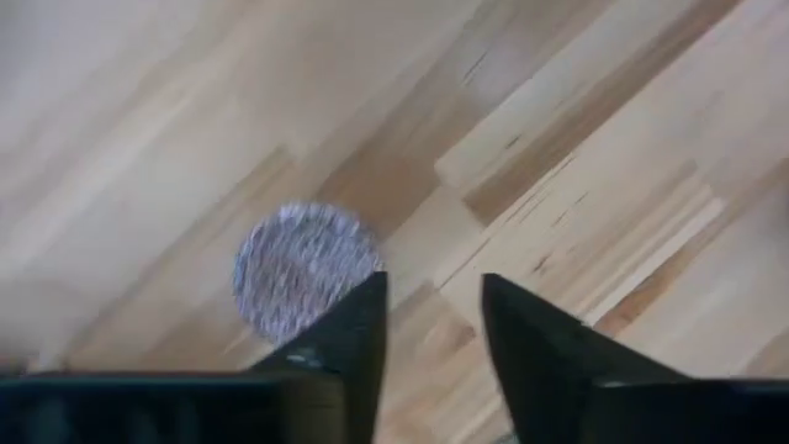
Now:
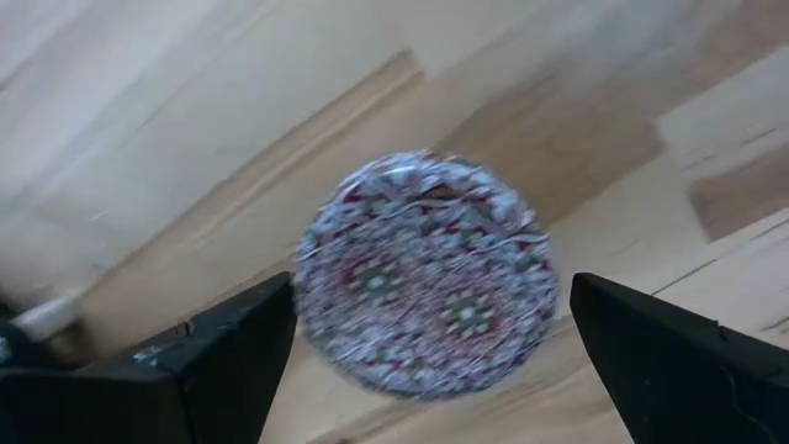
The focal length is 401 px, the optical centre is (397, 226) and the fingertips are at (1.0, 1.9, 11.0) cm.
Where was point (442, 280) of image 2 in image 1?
[316, 269]
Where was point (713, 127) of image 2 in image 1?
[468, 161]
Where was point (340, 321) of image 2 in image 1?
[264, 304]
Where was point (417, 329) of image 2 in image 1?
[309, 300]
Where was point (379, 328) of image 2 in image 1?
[287, 304]
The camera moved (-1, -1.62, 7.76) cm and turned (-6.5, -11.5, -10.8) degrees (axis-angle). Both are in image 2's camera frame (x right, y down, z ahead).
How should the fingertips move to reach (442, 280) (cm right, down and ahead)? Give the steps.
Match in image 1: (316, 269)
Lens distortion: small
Corrected for the turn = (316, 269) rotated by (6.5, 11.5, 10.8) degrees = (395, 215)
Parallax in y = 215 − 280 = -65 px
Pixels from centre = 215 − 226 = -11 px
Depth = (focal length × move down − pixels from centre × move ahead) / parallax = (401 × (-1.62) − (-11) × 7.76) / (-65) = (-649.62 − (-85.36)) / (-65) = -564.26 / (-65) = 8.7 cm
Right of the camera = (x − centre x) × depth / focal length = (442 − 397) × 8.7 / 401 = 1.0 cm
Down from the camera = (y − centre y) × depth / focal length = (280 − 226) × 8.7 / 401 = 1.2 cm
Offset = (right, down, depth) − fingertips = (1.0, 1.2, 8.7) − (1.0, 1.9, 11.0) = (0.0, -0.7, -2.3) cm
If I closed now, would that point be between the fingertips? maybe
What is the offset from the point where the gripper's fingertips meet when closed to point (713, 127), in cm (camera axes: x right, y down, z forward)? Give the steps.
Match in image 1: (468, 161)
Lens distortion: small
Corrected for the turn = (468, 161) rotated by (6.5, 11.5, 10.8) degrees = (575, 132)
Parallax in x = 575 − 713 = -138 px
Pixels from centre = 575 − 397 = 178 px
Depth = (focal length × move right − pixels from centre × move ahead) / parallax = (401 × (-1) − 178 × 7.76) / (-138) = (-401 − 1381.28) / (-138) = -1782.28 / (-138) = 12.9 cm
Right of the camera = (x − centre x) × depth / focal length = (713 − 397) × 12.9 / 401 = 10.2 cm
Down from the camera = (y − centre y) × depth / focal length = (127 − 226) × 12.9 / 401 = -3.2 cm
Offset = (right, down, depth) − fingertips = (10.2, -3.2, 12.9) − (1.0, 1.9, 11.0) = (9.2, -5.1, 1.9) cm
If I closed now, would that point be between the fingertips? no
